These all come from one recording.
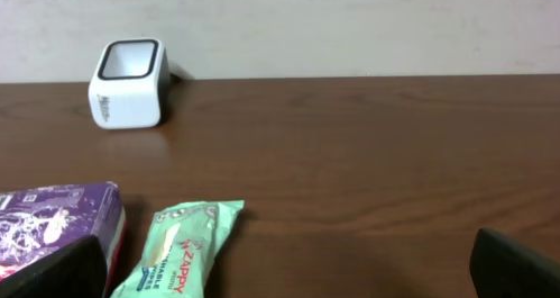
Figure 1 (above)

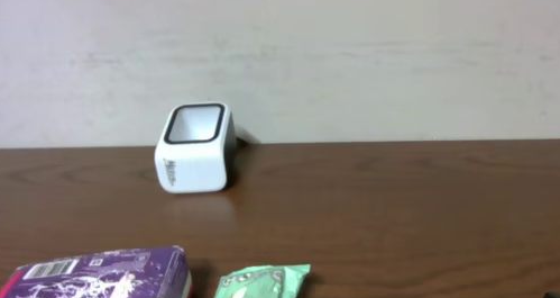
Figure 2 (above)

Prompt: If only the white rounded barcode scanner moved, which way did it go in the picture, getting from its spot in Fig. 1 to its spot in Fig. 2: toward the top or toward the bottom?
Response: toward the bottom

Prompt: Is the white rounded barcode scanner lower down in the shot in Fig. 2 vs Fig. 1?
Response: yes

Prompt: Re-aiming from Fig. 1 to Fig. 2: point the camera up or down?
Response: up

